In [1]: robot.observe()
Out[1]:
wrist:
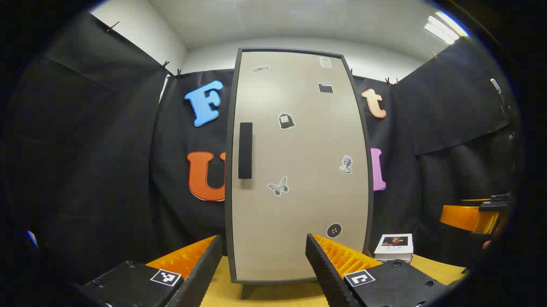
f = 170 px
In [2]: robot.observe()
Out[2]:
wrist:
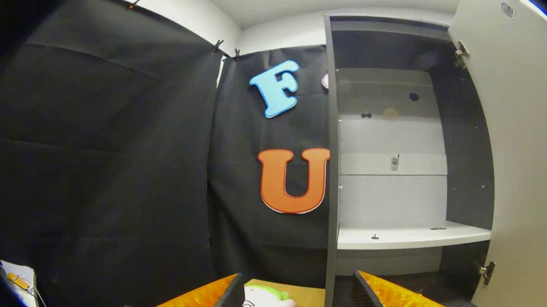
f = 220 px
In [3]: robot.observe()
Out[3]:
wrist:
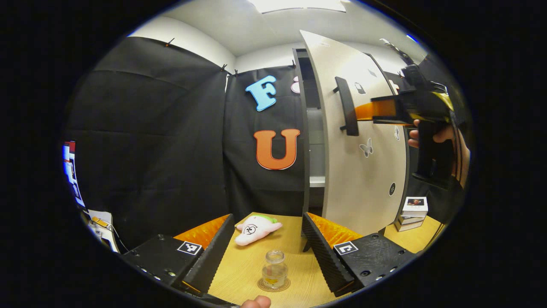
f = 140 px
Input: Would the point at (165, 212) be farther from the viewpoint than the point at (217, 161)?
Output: no
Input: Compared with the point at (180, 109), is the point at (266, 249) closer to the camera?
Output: yes
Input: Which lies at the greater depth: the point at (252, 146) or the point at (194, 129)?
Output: The point at (252, 146) is deeper.
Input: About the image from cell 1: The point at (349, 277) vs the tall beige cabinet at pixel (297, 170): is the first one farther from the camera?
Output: no
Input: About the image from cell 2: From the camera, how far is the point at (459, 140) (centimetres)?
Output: Close to 41.6 cm.
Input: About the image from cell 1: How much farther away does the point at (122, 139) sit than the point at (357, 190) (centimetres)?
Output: By about 23.6 cm.
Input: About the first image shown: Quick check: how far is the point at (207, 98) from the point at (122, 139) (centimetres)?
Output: About 57.5 cm, straight-line.
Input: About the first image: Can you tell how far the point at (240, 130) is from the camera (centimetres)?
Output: Looks like 39.1 cm.
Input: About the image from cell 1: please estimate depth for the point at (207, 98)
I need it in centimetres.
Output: Roughly 95.4 cm.
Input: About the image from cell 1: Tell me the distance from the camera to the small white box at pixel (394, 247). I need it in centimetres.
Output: Approximately 43.4 cm.
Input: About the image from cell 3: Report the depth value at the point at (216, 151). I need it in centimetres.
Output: The camera is 89.2 cm from the point at (216, 151).
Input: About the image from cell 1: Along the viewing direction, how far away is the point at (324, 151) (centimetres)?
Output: Somewhere near 40.2 cm.
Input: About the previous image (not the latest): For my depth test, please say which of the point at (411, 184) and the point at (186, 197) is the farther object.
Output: My answer is the point at (186, 197).
